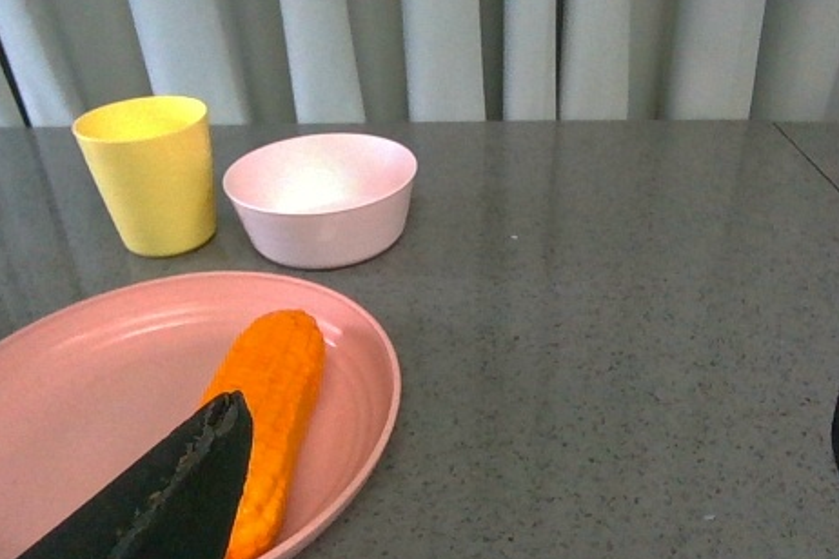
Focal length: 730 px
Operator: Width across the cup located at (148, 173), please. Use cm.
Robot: Width-wise, the cup located at (148, 173) comes in at 6.8 cm.
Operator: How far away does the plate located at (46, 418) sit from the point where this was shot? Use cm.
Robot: The distance from the camera to the plate located at (46, 418) is 32.2 cm.
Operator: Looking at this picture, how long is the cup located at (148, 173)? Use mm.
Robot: The maximum extent of the cup located at (148, 173) is roughly 102 mm.
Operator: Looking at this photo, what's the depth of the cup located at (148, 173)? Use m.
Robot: Looking through the camera, the cup located at (148, 173) is about 0.415 m away.
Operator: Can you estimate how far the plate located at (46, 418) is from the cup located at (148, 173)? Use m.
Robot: The distance from the cup located at (148, 173) to the plate located at (46, 418) is 0.151 m.
